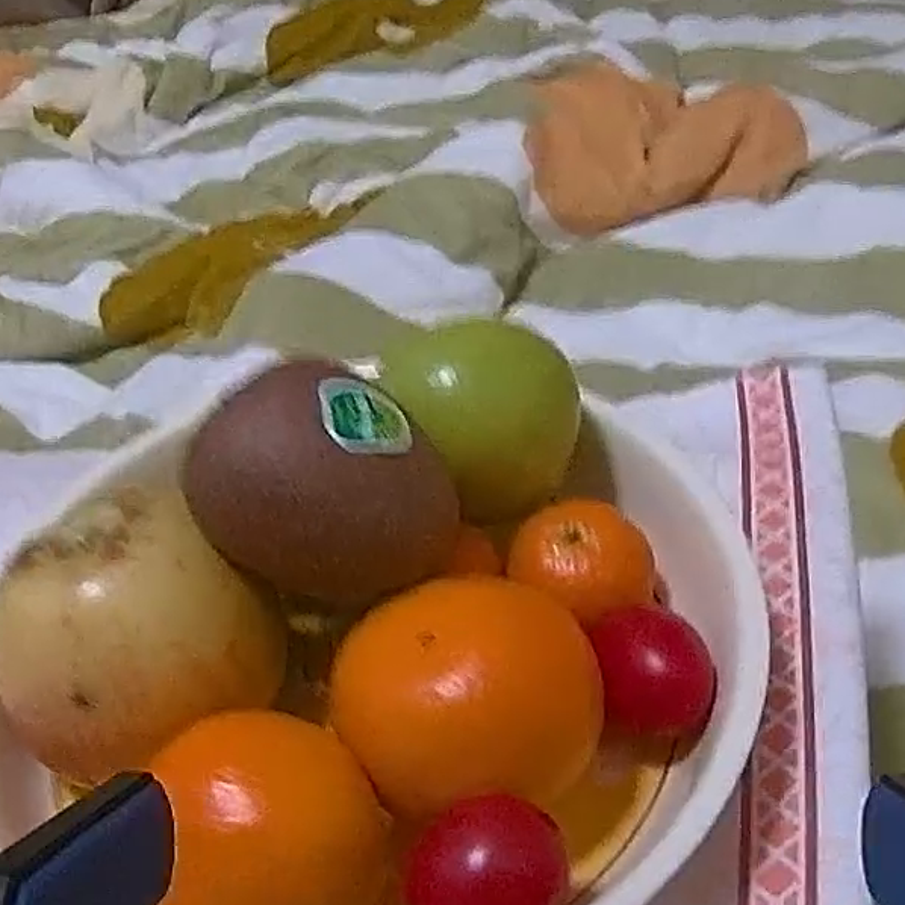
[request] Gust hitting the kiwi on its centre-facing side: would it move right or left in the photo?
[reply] left
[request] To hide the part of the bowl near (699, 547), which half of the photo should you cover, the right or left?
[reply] right
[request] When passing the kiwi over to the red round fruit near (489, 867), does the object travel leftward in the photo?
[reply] no
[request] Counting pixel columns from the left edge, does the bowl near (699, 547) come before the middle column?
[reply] no
